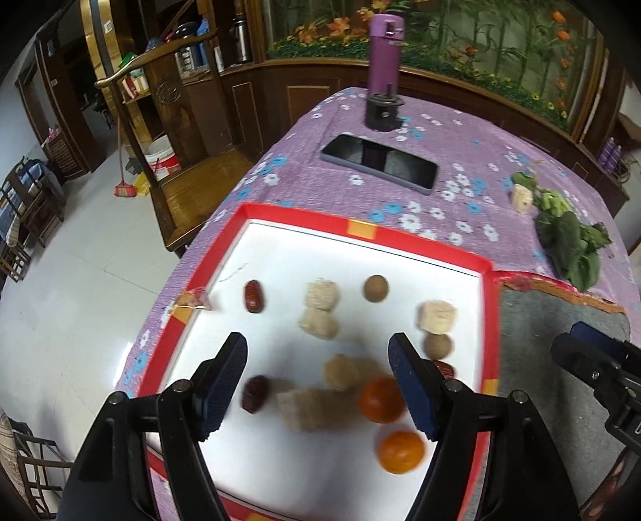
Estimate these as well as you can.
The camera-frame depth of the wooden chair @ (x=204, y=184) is twenty-nine inches.
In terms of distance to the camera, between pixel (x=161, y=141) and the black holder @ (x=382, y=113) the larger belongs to pixel (x=161, y=141).
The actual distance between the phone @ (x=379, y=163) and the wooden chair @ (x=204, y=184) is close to twenty-five inches.
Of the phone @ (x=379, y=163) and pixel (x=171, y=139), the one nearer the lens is the phone @ (x=379, y=163).
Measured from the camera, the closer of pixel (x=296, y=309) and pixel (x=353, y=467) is pixel (x=353, y=467).
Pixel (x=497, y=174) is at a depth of thirteen inches.
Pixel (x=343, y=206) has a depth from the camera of eleven inches.
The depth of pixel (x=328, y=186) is twelve inches.
